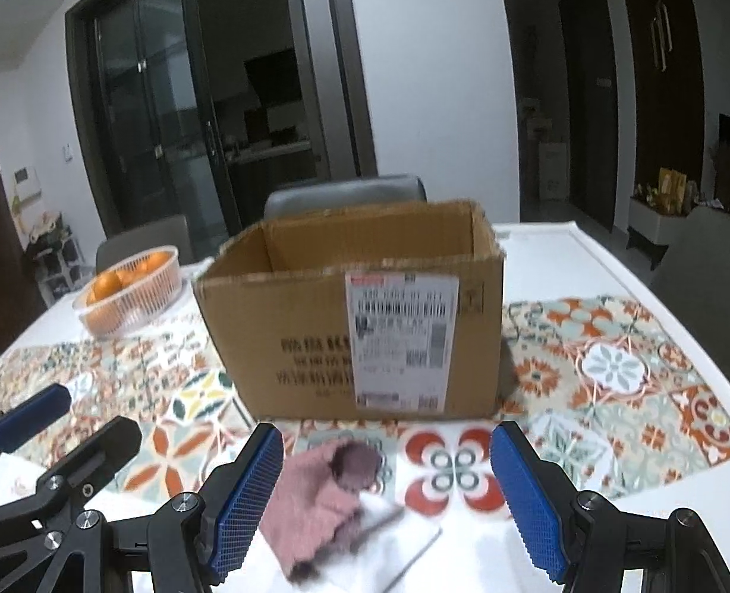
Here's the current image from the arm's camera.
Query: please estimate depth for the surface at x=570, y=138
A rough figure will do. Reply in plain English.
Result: 9 ft.
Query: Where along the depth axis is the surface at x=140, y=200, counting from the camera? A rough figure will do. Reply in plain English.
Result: Depth: 6 ft.
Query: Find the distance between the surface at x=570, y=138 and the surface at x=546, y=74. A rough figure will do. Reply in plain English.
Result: Just about 2 ft.
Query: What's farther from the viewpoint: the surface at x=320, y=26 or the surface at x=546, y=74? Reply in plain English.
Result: The surface at x=546, y=74 sits farther back.
